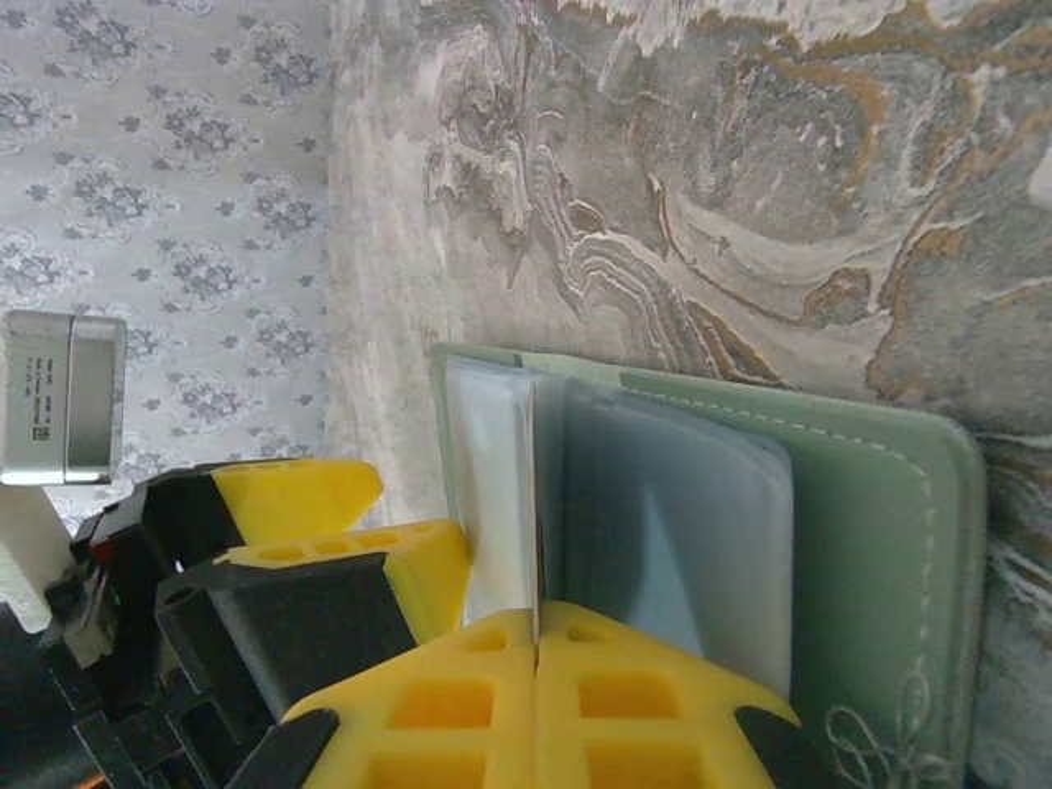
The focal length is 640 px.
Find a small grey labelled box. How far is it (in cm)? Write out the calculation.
Location: (58, 400)
Edges: (57, 485), (65, 315)
Size in pixels = sqrt((65 - 57)^2 + (485 - 315)^2) = 170 px
Physical size: about 4.2 cm
Distance = focal length * physical size / size in pixels = 640 * 4.2 / 170 = 15.8 cm
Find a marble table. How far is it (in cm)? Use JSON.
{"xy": [742, 198], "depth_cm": 9.0}
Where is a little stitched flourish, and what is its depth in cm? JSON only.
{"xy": [870, 742], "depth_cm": 7.1}
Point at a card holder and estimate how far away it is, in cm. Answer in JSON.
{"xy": [895, 525], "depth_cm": 6.7}
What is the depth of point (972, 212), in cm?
6.2
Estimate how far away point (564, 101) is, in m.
0.14
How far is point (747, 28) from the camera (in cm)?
8.8
